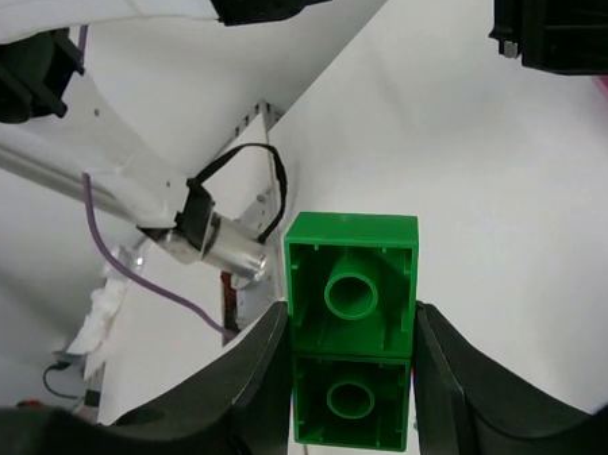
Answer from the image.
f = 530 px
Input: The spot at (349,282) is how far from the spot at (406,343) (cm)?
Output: 2.1 centimetres
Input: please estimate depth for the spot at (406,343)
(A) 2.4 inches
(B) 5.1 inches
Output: (B)
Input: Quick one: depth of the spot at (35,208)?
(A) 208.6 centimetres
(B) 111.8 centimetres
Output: (B)
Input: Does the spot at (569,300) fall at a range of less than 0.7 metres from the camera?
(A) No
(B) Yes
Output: (B)
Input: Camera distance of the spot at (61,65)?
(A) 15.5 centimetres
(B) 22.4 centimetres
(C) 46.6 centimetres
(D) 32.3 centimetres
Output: (C)
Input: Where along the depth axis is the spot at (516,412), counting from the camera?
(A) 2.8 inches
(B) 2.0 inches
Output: (A)
